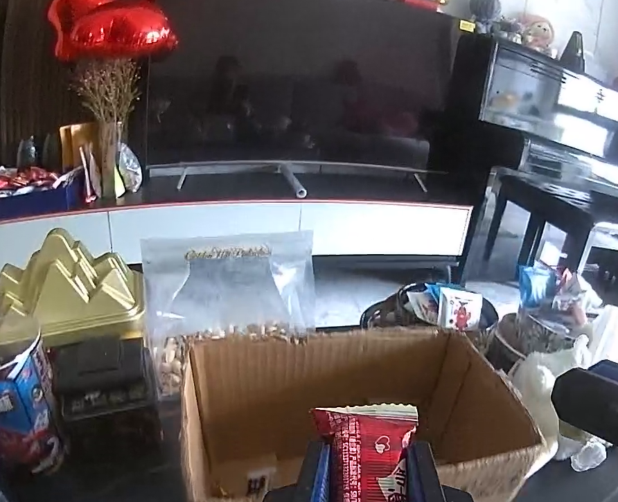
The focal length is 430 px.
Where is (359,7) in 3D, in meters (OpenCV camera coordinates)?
(0.153, -0.956, 1.449)

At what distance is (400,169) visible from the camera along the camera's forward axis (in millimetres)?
1771

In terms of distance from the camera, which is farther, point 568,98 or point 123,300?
point 568,98

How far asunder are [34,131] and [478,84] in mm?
1770

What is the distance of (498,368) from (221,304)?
0.399 m

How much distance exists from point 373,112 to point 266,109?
16.64 inches

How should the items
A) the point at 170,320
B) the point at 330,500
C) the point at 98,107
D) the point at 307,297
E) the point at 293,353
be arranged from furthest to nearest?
the point at 98,107 → the point at 307,297 → the point at 170,320 → the point at 293,353 → the point at 330,500

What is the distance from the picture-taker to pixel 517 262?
1937 millimetres

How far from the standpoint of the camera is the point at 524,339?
1.901 ft

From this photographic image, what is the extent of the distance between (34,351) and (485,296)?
5.670 ft

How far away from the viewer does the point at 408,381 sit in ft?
1.214

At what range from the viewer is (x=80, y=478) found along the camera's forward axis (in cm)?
34.1

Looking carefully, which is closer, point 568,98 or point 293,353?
point 293,353

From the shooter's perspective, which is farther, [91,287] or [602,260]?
[602,260]

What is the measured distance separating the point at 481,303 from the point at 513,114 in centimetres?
139.9

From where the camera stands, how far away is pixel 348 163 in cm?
171.9

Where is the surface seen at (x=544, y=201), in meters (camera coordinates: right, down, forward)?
(1.059, -0.276, 1.746)

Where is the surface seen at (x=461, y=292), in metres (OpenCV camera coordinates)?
(0.205, 0.052, 0.549)

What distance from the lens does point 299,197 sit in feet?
4.673

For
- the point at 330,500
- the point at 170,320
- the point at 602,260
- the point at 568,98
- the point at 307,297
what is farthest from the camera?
the point at 602,260

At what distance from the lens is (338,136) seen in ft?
5.484

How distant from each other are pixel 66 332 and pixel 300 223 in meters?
1.078

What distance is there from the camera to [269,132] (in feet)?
5.280
